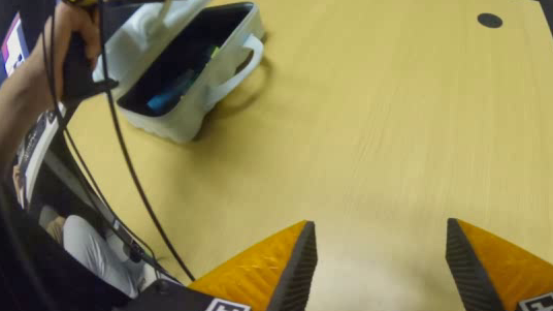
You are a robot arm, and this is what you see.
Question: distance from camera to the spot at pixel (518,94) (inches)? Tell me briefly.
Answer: It's 16.5 in away.

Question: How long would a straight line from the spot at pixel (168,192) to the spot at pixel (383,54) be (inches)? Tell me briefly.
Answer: Close to 18.2 in.

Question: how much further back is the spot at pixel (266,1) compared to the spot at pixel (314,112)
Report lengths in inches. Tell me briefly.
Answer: by 11.3 in

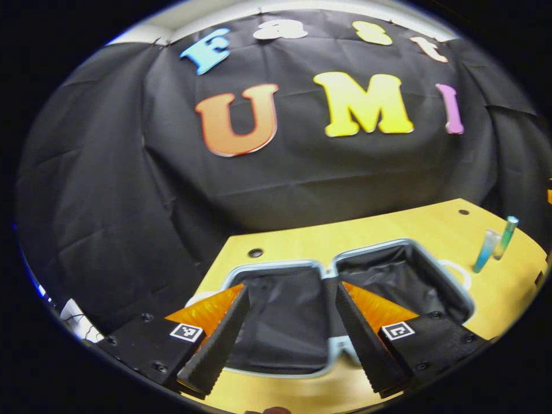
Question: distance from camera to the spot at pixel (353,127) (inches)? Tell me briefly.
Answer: It's 20.6 in away.

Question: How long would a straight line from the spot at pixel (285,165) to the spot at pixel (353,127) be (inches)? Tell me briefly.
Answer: Close to 11.1 in.

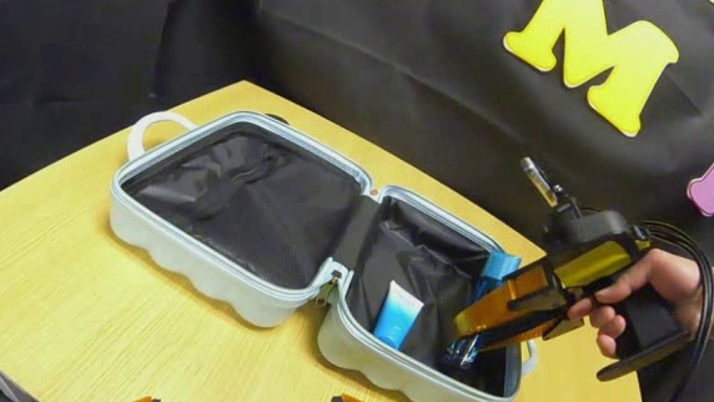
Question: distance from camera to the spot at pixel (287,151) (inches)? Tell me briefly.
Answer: It's 20.8 in away.

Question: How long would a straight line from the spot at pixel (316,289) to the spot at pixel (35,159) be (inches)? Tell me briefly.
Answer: Close to 31.3 in.

